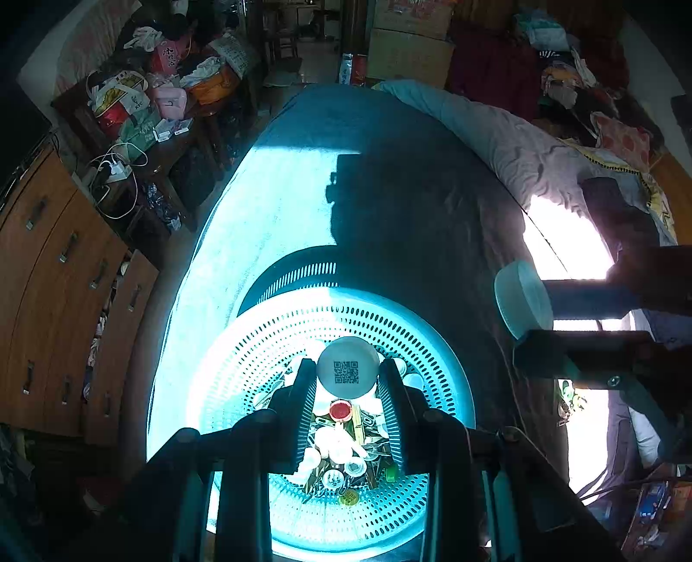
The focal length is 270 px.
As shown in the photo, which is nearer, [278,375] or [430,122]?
[278,375]

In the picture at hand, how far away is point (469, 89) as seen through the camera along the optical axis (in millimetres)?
1001

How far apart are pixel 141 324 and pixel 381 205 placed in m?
1.06

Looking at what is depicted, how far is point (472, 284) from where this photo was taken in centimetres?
49.3

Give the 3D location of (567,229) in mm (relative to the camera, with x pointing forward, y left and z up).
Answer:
(507, -592, 178)

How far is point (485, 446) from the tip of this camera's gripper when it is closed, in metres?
0.08

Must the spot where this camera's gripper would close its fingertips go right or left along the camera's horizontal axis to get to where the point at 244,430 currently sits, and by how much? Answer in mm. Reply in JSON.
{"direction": "left", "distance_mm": 30}

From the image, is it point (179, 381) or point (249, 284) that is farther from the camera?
point (249, 284)

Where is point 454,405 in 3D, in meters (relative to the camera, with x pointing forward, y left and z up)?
(0.307, -0.143, -0.146)

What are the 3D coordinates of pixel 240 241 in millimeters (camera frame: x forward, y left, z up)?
(500, 216, 109)

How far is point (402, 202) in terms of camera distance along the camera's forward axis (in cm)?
56.8

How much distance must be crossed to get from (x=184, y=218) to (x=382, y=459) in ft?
4.03

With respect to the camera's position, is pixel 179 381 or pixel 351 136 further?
pixel 351 136

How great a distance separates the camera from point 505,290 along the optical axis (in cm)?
8.1

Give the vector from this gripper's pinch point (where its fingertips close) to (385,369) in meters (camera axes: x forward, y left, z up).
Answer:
(-0.020, -0.017, 0.003)

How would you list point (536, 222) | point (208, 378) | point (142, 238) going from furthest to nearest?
point (142, 238), point (536, 222), point (208, 378)

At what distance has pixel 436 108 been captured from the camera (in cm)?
72.3

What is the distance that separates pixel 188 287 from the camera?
0.45 metres

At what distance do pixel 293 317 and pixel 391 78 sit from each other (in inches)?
56.41

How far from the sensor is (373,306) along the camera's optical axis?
13.95 inches

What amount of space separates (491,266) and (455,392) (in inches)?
13.03

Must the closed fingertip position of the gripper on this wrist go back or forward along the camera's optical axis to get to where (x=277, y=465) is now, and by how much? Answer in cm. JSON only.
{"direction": "back", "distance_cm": 6.8}

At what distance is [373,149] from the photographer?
0.65 m

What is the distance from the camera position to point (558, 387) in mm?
409

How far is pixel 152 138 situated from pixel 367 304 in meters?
1.21

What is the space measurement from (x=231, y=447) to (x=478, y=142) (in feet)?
2.96

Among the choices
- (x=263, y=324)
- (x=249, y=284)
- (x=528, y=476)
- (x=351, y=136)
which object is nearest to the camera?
(x=528, y=476)
